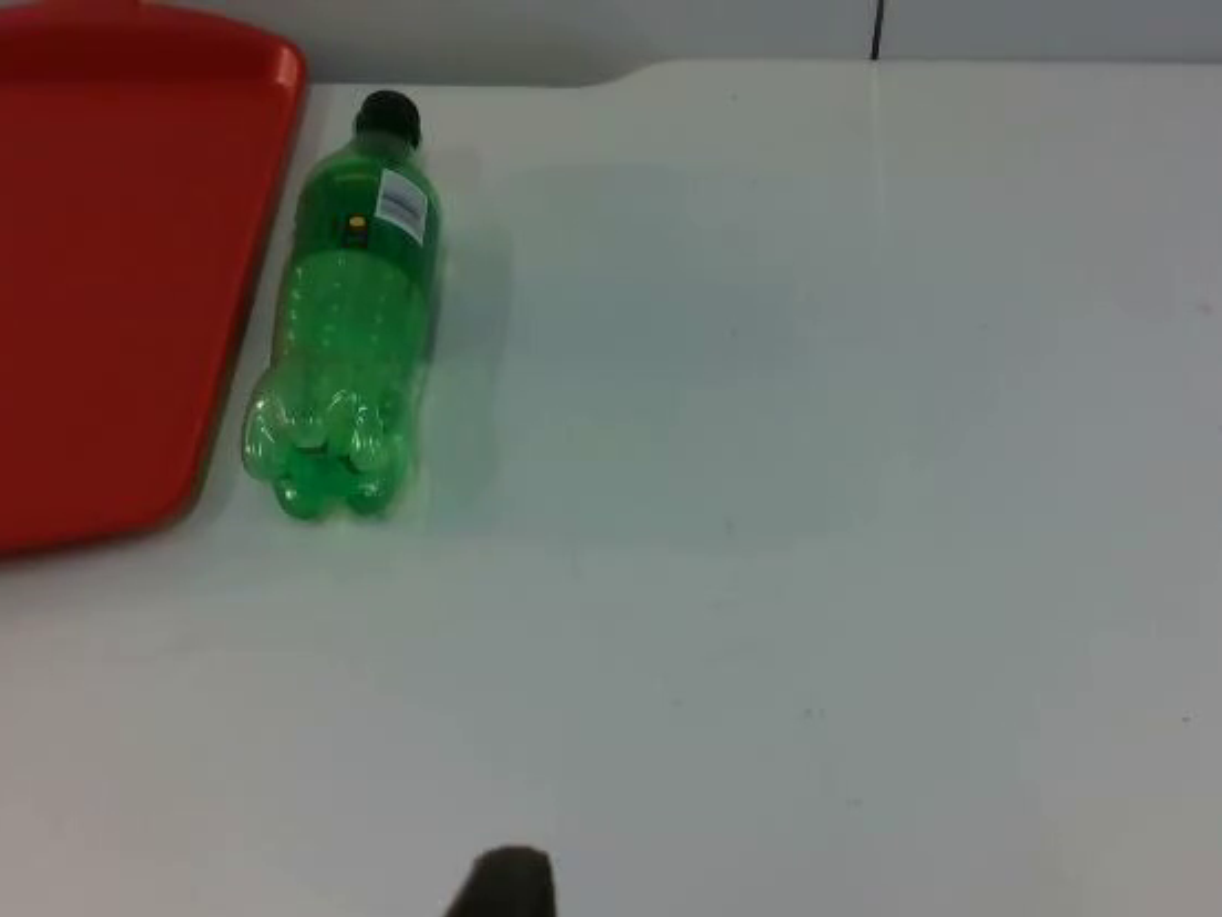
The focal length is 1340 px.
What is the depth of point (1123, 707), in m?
0.449
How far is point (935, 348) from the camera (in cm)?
56.7
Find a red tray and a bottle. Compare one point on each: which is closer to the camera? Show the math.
Red tray: pixel (100, 142), depth ≈ 68.0 cm
Bottle: pixel (328, 437), depth ≈ 48.7 cm
Compare the depths: 48.7 < 68.0
Closer: bottle
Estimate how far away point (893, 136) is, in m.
0.667
